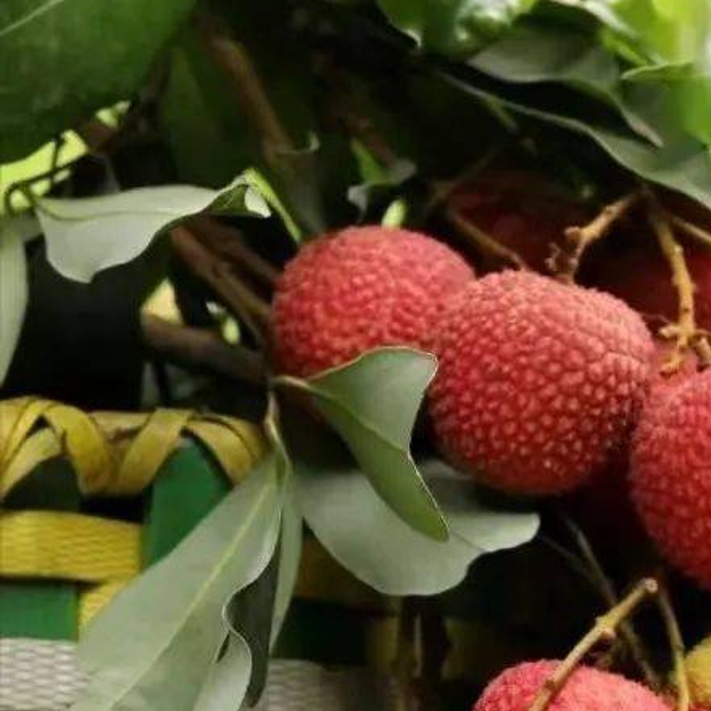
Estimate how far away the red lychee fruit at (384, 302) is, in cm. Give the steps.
Opposite edges: (269, 320), (474, 271)
Physical span ~ 3.3 cm
Span in the image = sqrt((474 - 269)**2 + (320 - 271)**2) = 211 px
Focal length ~ 7120 px
Distance = focal length * physical span / span in the image = 7120 * 3.3 / 211 = 111.4 cm
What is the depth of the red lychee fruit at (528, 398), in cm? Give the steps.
Opposite edges: (432, 382), (654, 380)
Physical span ~ 3.4 cm
Span in the image = sqrt((654 - 432)**2 + (382 - 380)**2) = 222 px
Distance = focal length * physical span / span in the image = 7120 * 3.4 / 222 = 109.0 cm
